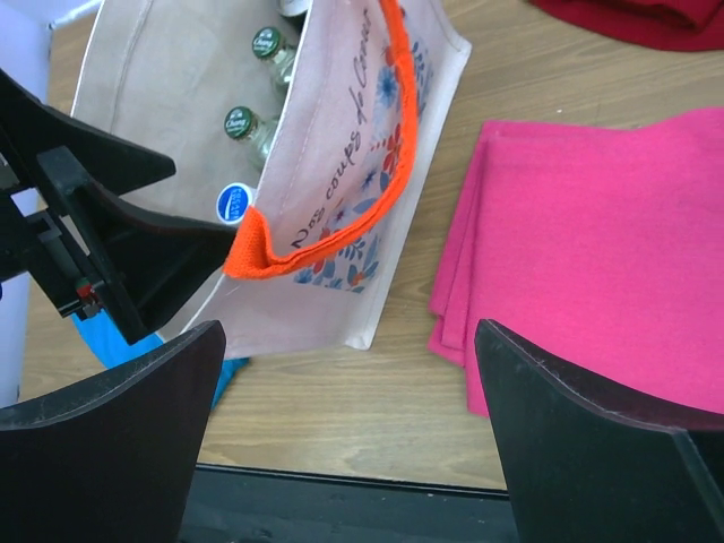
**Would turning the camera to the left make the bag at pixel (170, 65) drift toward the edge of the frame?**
No.

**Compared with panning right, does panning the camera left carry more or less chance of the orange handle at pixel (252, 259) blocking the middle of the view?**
More.

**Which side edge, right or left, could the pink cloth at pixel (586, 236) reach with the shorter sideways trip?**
Right.

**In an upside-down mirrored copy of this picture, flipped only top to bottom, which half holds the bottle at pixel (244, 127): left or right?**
Left.

